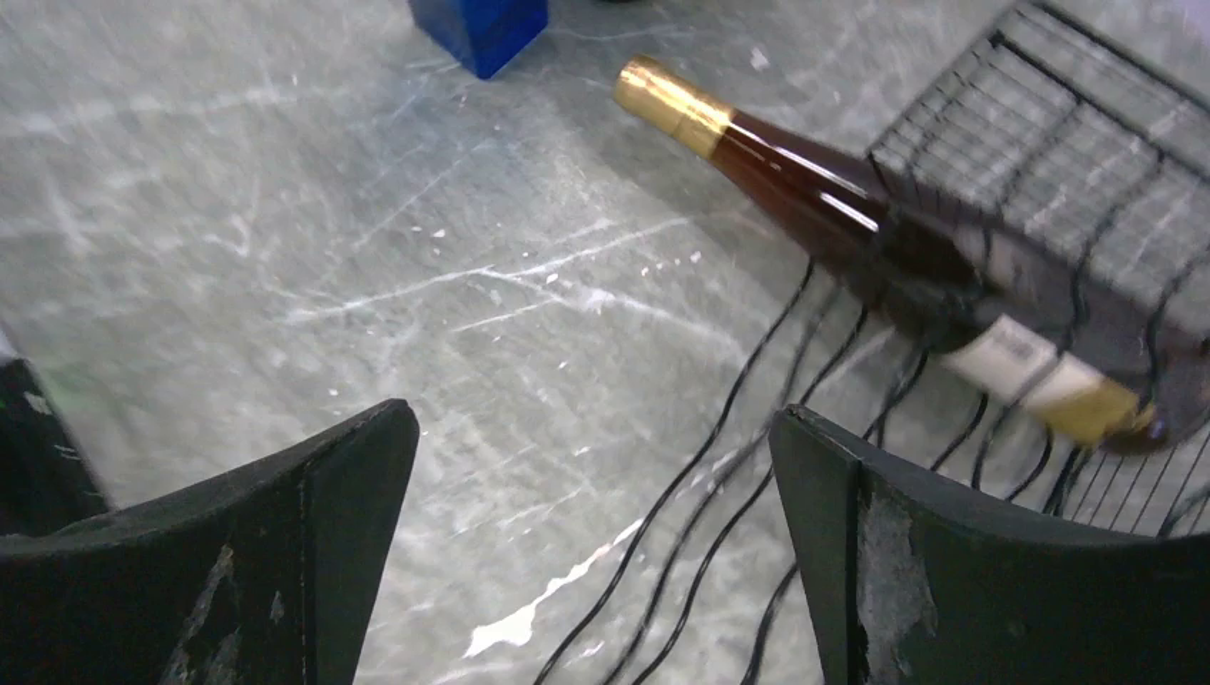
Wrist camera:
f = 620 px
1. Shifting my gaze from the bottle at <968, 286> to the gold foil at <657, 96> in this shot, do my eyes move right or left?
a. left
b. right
a
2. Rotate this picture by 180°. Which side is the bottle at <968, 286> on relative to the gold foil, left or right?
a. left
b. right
a
